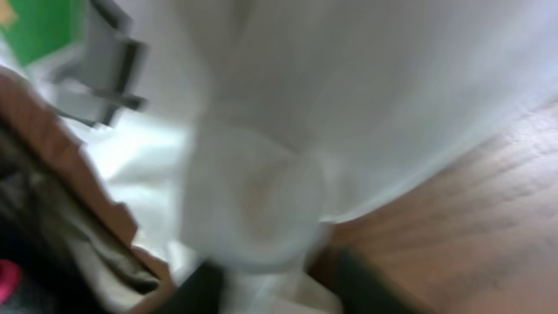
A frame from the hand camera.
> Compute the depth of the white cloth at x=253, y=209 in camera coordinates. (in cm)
About 10.8 cm from the camera.
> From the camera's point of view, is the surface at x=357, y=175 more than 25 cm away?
No.
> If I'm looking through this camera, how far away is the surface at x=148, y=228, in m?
It's 0.154 m away.
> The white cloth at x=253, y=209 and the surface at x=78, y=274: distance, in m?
Close to 0.226 m.
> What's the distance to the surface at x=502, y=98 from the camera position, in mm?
Looks like 80 mm.
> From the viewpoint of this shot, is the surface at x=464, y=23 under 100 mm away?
Yes.
